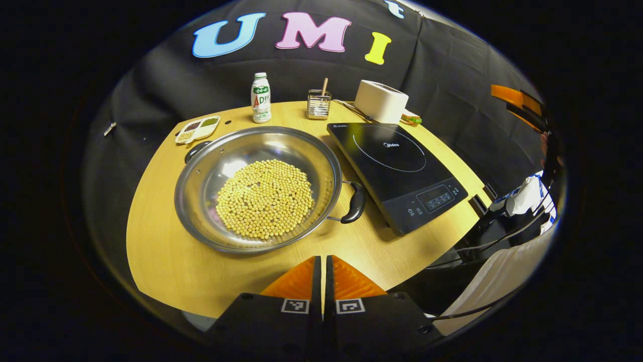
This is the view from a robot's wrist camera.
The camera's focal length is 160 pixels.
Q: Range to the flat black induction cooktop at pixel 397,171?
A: Close to 306 millimetres.
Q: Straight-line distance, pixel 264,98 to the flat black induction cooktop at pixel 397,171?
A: About 451 millimetres, straight-line.
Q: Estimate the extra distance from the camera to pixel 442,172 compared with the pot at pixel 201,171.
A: Depth difference is 83 millimetres.
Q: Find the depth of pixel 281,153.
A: Estimated at 335 millimetres.
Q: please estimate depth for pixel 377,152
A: It's 342 millimetres away.
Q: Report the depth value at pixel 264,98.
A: Roughly 421 millimetres from the viewpoint.
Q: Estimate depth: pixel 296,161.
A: 331 millimetres, roughly.
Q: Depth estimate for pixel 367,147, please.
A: The camera is 353 millimetres from pixel 367,147.
